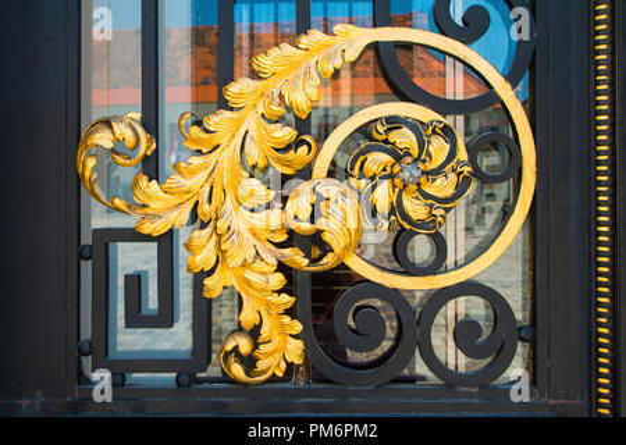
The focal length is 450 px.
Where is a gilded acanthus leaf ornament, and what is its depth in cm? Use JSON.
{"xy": [252, 205], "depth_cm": 51.6}
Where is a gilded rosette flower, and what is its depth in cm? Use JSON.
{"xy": [411, 174], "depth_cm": 51.0}
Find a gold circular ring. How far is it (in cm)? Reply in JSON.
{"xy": [427, 116], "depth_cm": 51.6}
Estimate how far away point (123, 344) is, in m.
0.546
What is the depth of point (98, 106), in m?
0.546
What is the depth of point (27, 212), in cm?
51.7
